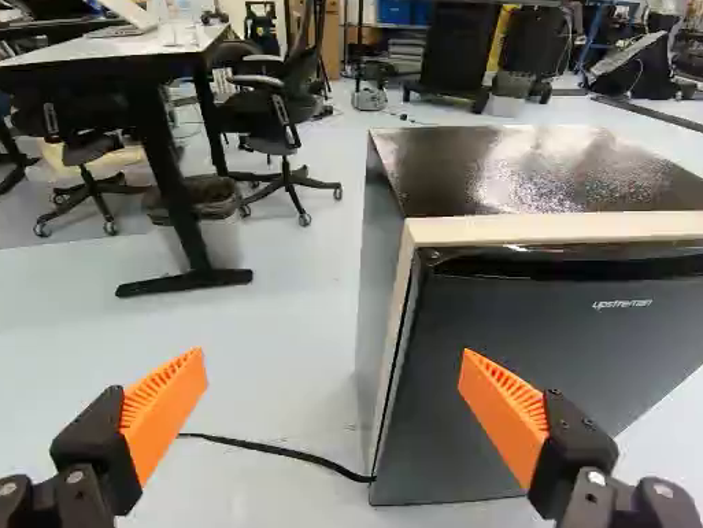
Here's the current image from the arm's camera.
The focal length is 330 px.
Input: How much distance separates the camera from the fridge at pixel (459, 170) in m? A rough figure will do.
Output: 0.5 metres.
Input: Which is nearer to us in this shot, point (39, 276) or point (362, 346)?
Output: Point (362, 346).
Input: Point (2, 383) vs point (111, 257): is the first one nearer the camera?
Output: Yes.
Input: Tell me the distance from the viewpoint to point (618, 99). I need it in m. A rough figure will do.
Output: 4.4 metres.
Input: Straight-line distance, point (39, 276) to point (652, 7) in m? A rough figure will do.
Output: 7.2 metres.
